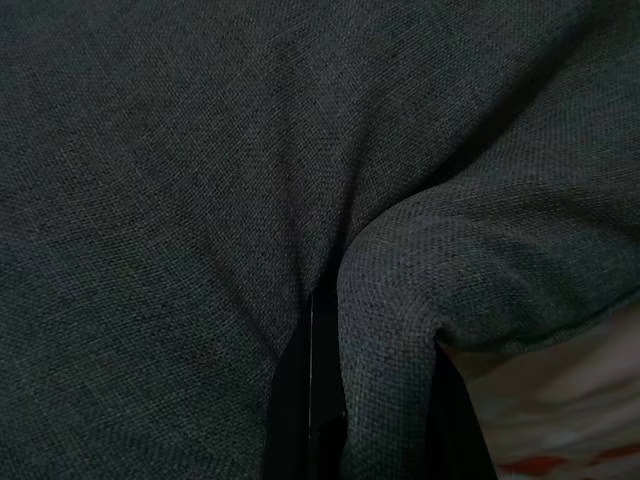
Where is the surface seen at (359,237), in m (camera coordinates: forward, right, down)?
(0.085, 0.008, 0.000)

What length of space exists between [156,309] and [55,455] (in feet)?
0.10

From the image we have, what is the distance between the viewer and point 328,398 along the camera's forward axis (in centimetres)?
6.6

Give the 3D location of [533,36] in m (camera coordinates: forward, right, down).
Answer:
(0.087, 0.046, -0.043)

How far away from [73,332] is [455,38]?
100 mm

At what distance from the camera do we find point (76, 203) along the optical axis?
83 mm

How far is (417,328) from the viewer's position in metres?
0.06

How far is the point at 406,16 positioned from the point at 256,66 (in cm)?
3.5

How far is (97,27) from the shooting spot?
0.10 m

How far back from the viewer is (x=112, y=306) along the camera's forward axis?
79 mm

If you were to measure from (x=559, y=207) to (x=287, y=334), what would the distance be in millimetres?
63

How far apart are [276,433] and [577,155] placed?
0.275ft

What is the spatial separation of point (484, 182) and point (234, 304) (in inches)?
2.30

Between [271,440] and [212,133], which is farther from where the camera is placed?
[212,133]

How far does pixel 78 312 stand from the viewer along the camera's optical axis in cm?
7.8

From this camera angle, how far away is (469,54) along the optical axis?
89 millimetres

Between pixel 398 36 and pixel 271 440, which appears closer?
pixel 271 440

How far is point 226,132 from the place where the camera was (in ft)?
0.30

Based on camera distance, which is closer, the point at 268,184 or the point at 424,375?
the point at 424,375

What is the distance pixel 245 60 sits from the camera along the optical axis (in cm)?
9.2

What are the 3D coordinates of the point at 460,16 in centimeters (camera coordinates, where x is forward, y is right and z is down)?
(8.9, 3.1, -4.8)
